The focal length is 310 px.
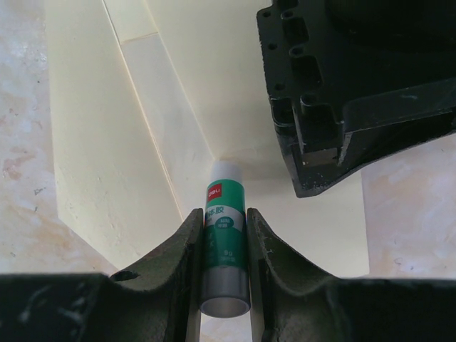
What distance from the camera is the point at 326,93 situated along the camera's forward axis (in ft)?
0.257

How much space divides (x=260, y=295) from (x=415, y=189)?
151 millimetres

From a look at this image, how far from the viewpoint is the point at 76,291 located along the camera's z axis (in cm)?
3.3

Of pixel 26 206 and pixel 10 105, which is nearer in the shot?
pixel 10 105

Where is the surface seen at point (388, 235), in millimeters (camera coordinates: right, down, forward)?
(108, 43, 202)

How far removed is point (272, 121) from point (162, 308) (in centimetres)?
12.9

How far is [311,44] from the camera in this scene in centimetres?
9.0

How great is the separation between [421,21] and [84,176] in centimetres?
16.4

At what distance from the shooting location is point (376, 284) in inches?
1.32

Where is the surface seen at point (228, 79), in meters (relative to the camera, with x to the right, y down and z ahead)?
(0.000, -0.047, 0.158)

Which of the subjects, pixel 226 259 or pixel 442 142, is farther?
pixel 442 142

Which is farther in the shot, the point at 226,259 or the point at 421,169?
the point at 421,169

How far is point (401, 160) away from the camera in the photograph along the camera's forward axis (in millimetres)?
183

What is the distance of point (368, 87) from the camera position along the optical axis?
0.246 feet

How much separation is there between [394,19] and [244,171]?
0.115 metres

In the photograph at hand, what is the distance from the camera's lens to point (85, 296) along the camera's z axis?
34 millimetres

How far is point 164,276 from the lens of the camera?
0.236 ft
